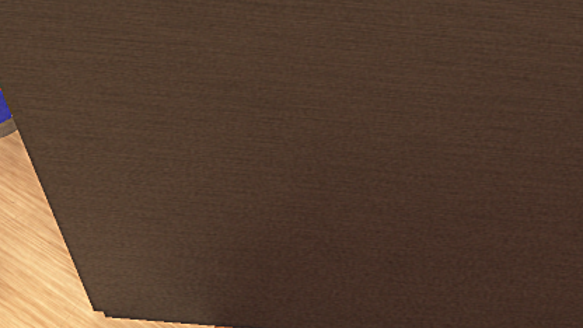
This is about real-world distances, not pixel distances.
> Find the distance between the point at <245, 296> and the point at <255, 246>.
Roughly 6.3 cm.
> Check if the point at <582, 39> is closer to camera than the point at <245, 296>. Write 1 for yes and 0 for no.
1
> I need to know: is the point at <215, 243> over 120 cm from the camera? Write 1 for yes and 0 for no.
0
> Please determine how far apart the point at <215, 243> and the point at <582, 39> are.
Roughly 24.6 cm.
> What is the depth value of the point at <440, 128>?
Roughly 44.4 cm.
